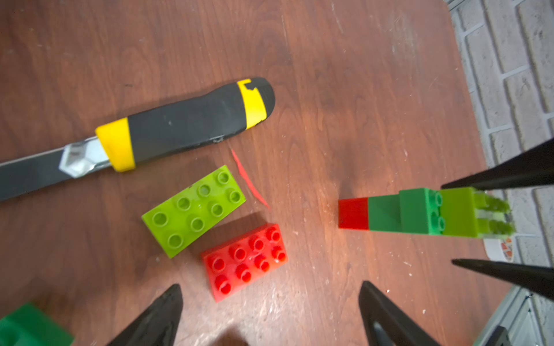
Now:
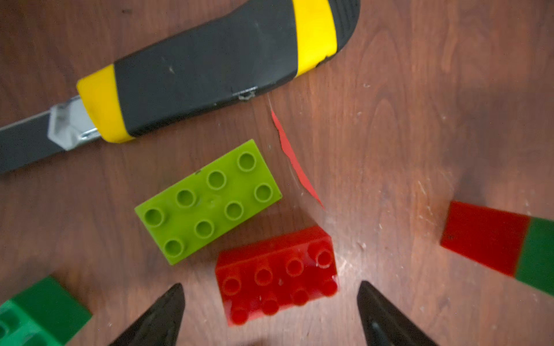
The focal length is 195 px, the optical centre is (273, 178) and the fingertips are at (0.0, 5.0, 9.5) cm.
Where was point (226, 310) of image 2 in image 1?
[213, 288]
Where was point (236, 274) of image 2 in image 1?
[222, 255]
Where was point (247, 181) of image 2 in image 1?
[224, 190]
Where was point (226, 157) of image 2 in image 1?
[210, 175]
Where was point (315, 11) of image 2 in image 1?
[253, 97]
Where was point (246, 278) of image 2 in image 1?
[228, 258]
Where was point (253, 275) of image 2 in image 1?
[233, 254]
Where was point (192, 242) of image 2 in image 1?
[188, 236]
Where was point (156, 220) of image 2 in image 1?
[162, 221]
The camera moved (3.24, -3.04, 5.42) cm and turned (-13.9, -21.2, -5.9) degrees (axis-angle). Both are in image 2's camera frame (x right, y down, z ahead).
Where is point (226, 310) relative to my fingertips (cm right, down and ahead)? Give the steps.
Same point in image 1: (213, 288)
Lens distortion: small
With the camera's turn undone = (213, 288) rotated by (13.9, 21.2, 5.9) degrees = (282, 226)
Parallax in y = 226 - 310 = -84 px
Pixels from centre = 226 - 178 = 48 px
Depth = (focal length * move down - pixels from centre * move ahead) / parallax = (195 * (-3.04) - 48 * 5.42) / (-84) = (-592.8 - 260.16) / (-84) = -852.96 / (-84) = 10.2 cm
Right of the camera: about -2.5 cm
Down from the camera: about 6.5 cm
Offset = (right, down, depth) - fingertips = (-2.5, 6.5, 10.2) - (0.0, 5.0, 9.5) = (-2.5, 1.5, 0.7) cm
If I closed now, would that point be between the fingertips? maybe
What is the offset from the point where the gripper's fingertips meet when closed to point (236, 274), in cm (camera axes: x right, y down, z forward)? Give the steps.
Same point in image 1: (222, 255)
Lens distortion: small
With the camera's turn undone = (222, 255) rotated by (13.9, 21.2, 5.9) degrees = (292, 201)
Parallax in y = 201 - 274 = -73 px
Pixels from centre = 201 - 178 = 23 px
Depth = (focal length * move down - pixels from centre * move ahead) / parallax = (195 * (-3.04) - 23 * 5.42) / (-73) = (-592.8 - 124.66) / (-73) = -717.46 / (-73) = 9.8 cm
Right of the camera: about -1.8 cm
Down from the camera: about 4.6 cm
Offset = (right, down, depth) - fingertips = (-1.8, 4.6, 9.8) - (0.0, 5.0, 9.5) = (-1.8, -0.4, 0.3) cm
If I closed now, would that point be between the fingertips? yes
